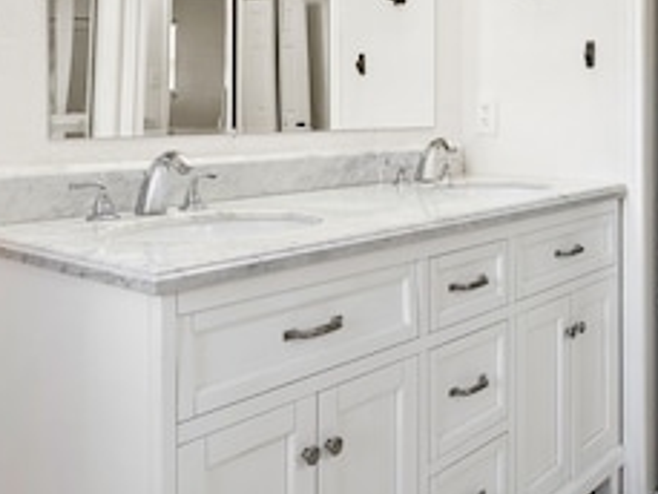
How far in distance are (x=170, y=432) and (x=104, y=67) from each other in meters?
0.89

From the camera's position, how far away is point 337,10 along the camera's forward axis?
2.25 metres

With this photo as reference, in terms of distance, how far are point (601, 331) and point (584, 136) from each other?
562 mm

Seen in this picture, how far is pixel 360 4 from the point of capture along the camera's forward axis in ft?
7.53

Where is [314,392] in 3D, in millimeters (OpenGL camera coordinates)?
(-15, -227, -1401)

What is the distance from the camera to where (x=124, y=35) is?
5.95ft

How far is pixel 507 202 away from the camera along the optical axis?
1823mm

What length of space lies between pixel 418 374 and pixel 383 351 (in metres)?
0.12

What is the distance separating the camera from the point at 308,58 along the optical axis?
7.20ft

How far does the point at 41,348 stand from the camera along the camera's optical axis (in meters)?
1.41

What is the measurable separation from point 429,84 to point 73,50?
44.4 inches

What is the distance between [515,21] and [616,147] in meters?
0.52

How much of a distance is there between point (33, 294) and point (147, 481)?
1.29ft

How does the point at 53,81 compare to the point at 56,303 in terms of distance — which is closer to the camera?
the point at 56,303

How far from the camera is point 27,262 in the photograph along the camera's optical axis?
1412 millimetres

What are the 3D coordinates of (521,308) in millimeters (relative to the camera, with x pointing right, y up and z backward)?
(446, -133, -1870)

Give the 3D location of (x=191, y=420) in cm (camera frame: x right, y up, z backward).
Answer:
(-18, -23, -122)

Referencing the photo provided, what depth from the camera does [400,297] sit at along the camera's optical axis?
1550 mm

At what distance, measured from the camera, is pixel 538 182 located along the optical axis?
91.2 inches
